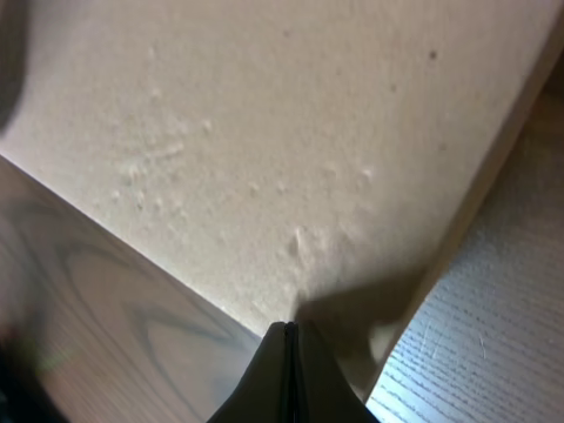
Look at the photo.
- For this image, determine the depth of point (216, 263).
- 11.2 cm
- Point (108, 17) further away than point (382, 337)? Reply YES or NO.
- YES
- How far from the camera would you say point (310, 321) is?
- 9.8 cm
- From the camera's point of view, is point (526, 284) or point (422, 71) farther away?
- point (526, 284)
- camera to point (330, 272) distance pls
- 9.6 cm
